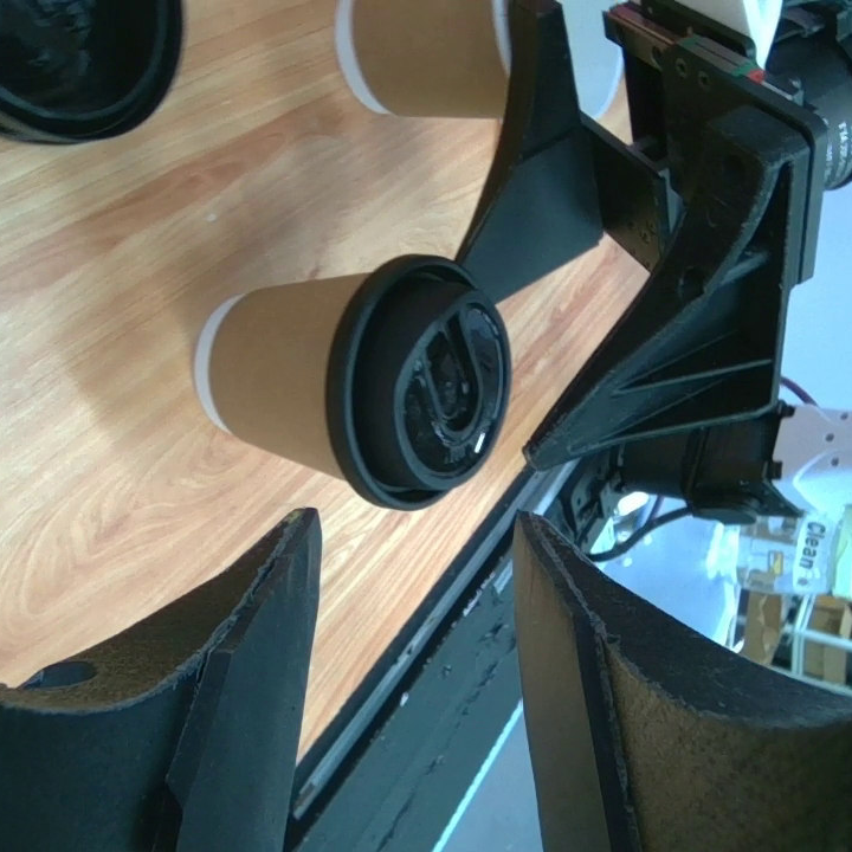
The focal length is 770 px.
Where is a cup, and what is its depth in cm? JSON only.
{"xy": [348, 365], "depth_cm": 24.2}
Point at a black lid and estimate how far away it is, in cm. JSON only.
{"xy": [55, 69], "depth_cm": 22.2}
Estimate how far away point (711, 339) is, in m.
0.23
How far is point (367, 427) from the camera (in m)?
0.25
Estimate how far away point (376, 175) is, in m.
0.37
